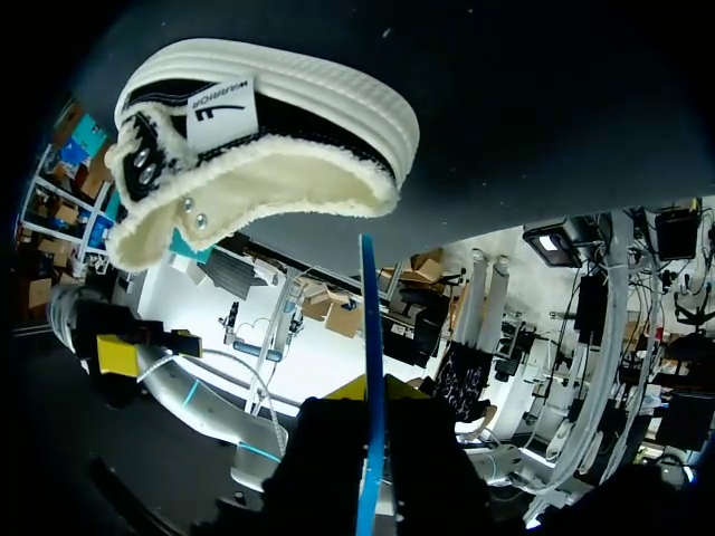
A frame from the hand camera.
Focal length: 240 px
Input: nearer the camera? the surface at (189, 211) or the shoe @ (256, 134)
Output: The shoe @ (256, 134).
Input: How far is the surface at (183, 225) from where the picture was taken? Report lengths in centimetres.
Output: 12.2 cm.
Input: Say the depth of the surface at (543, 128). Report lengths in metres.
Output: 0.067 m.
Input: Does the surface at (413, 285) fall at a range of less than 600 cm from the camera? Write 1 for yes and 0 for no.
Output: 1
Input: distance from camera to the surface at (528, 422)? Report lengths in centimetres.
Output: 365.8 cm.
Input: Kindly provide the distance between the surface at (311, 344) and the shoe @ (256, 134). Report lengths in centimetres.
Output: 318.3 cm.
